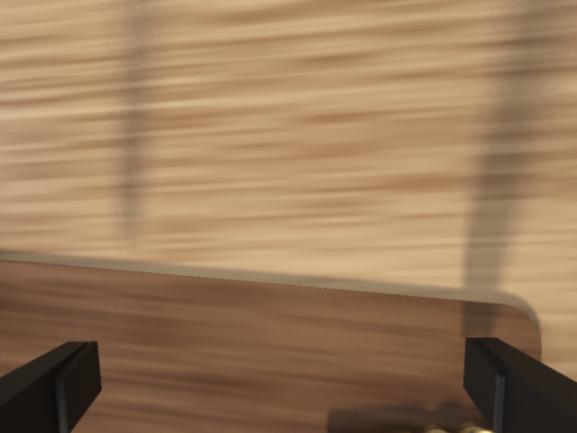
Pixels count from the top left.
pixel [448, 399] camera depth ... 0.15 m
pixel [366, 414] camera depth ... 0.15 m
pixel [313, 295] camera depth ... 0.15 m
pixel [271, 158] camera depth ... 0.16 m
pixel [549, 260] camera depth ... 0.15 m
